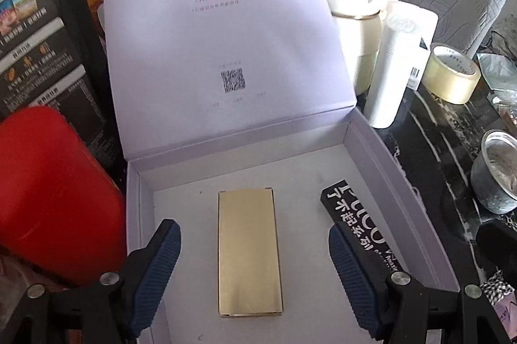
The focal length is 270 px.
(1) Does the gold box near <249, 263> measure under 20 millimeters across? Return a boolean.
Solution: false
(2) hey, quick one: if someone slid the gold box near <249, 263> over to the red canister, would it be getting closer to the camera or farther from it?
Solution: closer
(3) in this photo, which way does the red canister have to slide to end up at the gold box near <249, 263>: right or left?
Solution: right
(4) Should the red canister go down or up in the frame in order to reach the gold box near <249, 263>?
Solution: down
